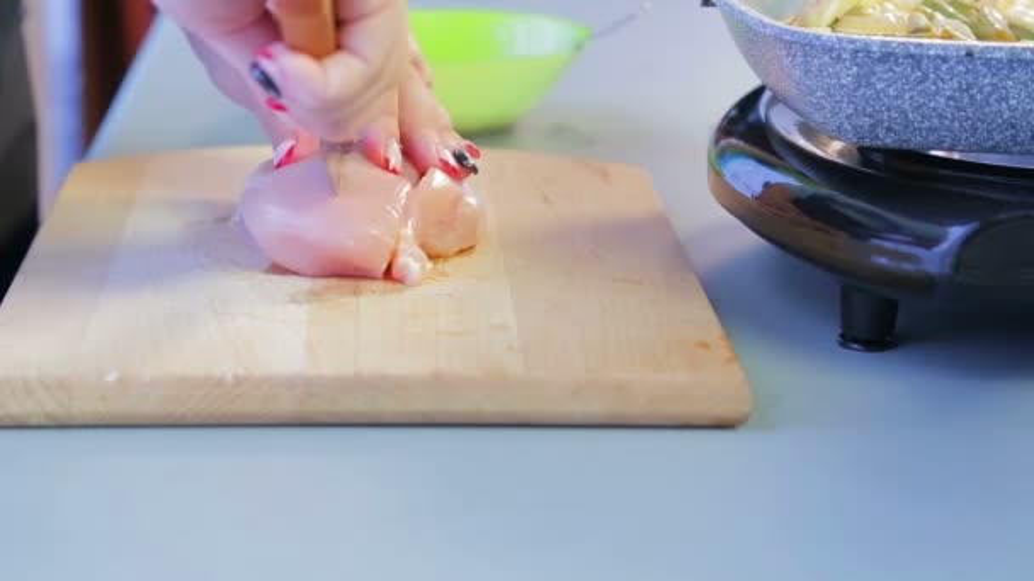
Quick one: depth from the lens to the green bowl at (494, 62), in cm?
The depth is 130.6 cm.
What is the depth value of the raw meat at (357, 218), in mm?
I'd estimate 1056 mm.
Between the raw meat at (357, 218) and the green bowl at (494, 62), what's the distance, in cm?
28.3 cm
